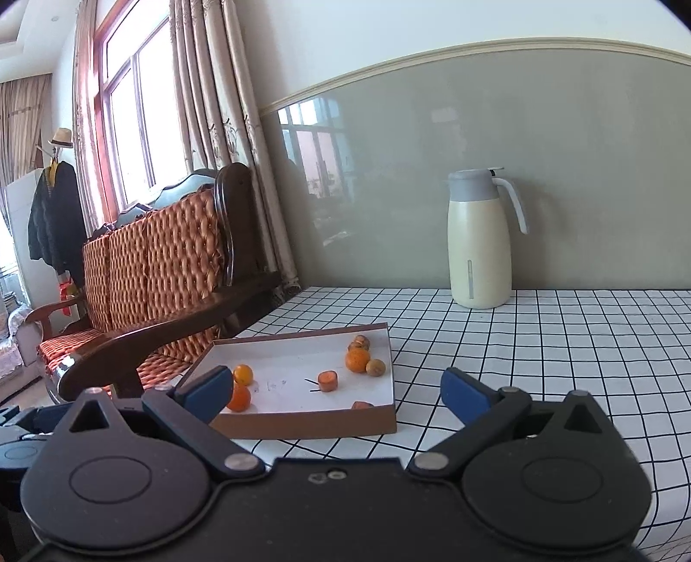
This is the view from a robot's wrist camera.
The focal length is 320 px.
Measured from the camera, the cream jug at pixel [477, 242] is fifty-six centimetres away.
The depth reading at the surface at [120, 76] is one hundred thirty-two centimetres.
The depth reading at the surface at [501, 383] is thirty-nine centimetres.
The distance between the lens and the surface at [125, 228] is one hundred nineteen centimetres.
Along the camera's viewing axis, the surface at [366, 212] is eighty-one centimetres out.
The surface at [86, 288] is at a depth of one hundred fifty-eight centimetres.
